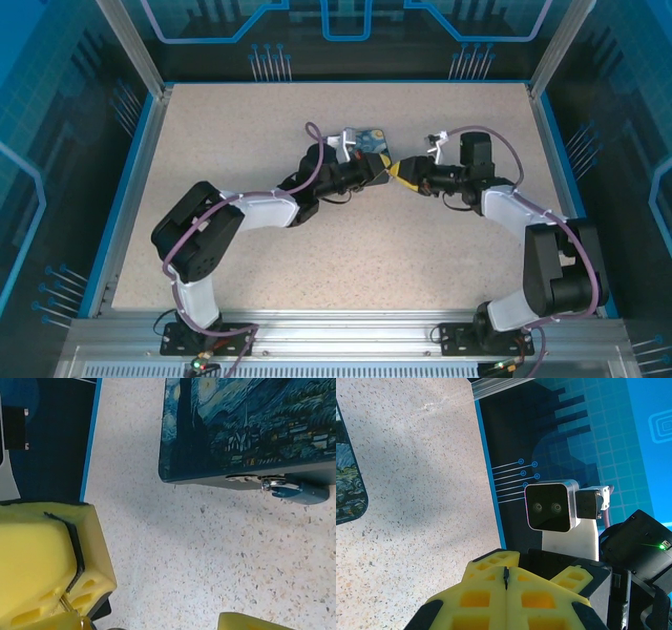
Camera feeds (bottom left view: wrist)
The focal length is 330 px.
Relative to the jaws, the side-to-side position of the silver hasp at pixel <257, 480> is 6 centimetres right.
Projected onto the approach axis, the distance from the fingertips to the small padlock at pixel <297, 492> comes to 12 centimetres.
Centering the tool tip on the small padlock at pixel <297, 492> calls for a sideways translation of 9 centimetres right.
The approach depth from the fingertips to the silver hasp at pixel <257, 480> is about 11 centimetres.
